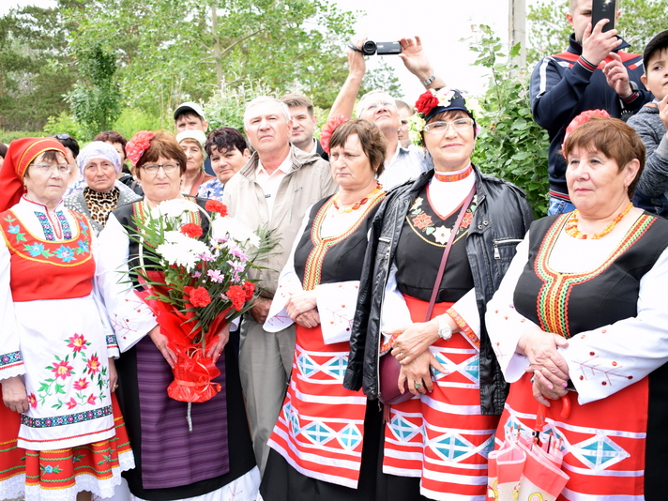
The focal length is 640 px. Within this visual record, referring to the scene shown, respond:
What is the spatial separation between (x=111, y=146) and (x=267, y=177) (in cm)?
138

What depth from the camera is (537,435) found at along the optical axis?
2.48m

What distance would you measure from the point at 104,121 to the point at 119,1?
10.2 metres

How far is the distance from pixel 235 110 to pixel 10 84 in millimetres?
28361

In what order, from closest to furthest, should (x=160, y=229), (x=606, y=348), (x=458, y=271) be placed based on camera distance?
(x=606, y=348) → (x=458, y=271) → (x=160, y=229)

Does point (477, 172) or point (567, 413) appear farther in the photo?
point (477, 172)

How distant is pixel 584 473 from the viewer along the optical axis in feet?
7.66

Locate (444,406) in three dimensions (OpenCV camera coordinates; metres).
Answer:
(0.49, 0.69, 2.82)

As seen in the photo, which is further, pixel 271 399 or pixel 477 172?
pixel 271 399

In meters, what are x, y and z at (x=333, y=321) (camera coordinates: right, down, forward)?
(0.00, 0.36, 3.26)

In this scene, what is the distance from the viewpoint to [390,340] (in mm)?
2973

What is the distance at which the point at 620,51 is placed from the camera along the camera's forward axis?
3.72 metres

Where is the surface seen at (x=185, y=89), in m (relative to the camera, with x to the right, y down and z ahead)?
(-5.65, -6.11, 24.08)

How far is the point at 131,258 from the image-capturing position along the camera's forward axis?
12.0 feet

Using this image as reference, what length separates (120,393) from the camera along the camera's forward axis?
371 centimetres

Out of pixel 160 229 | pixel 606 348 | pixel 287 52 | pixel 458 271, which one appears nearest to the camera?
pixel 606 348

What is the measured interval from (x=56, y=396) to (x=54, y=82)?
34.9m

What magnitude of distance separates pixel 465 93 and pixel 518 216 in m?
0.72

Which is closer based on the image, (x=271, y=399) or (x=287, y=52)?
(x=271, y=399)

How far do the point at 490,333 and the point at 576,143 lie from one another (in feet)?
2.75

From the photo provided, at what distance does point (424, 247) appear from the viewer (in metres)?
2.94

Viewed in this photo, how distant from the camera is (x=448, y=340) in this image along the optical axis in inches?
112

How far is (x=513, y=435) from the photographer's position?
253 cm
